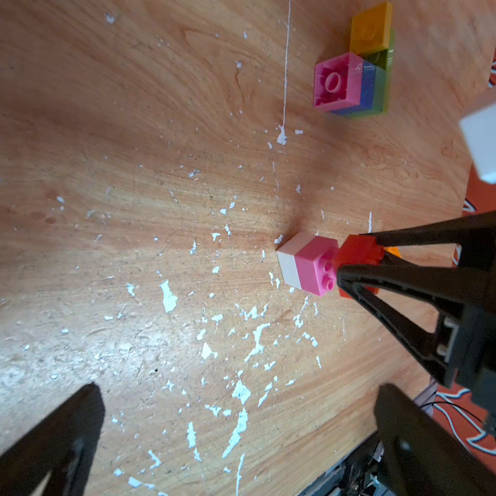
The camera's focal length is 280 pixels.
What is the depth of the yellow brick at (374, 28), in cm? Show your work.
True size ~ 3.3 cm
Edge pixels: (351, 26), (389, 30)
Size in pixels = sqrt((389 - 351)**2 + (30 - 26)**2) = 38 px
Depth = focal length * true size / size in pixels = 280 * 3.3 / 38 = 24.3 cm
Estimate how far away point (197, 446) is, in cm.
20.8
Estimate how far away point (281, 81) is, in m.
0.207
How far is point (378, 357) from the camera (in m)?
0.398
